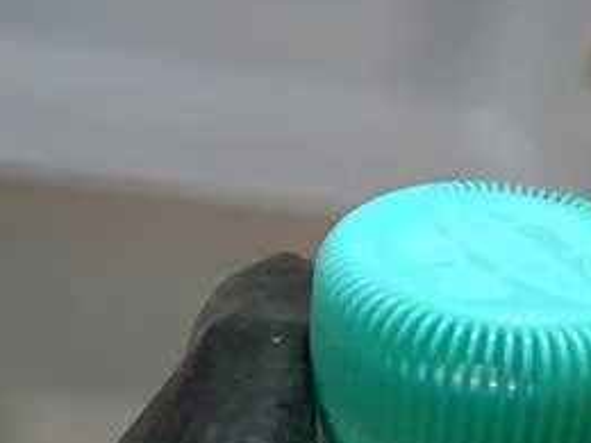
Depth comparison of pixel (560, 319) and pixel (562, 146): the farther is pixel (562, 146).
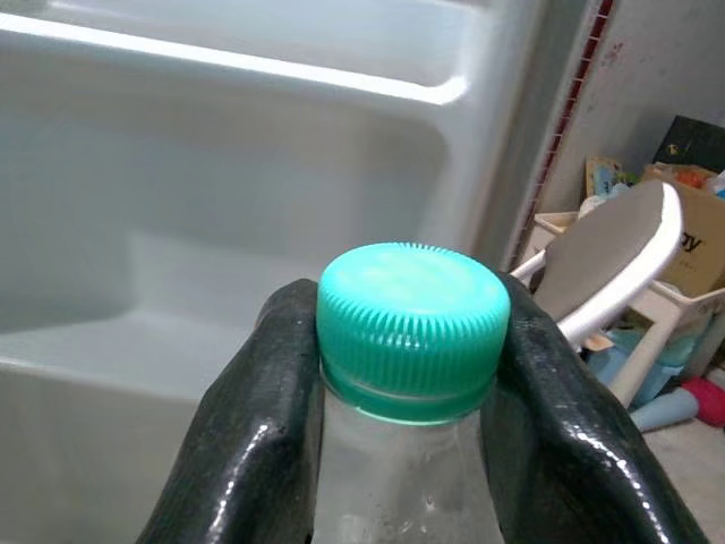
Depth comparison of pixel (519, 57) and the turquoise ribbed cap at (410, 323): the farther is pixel (519, 57).
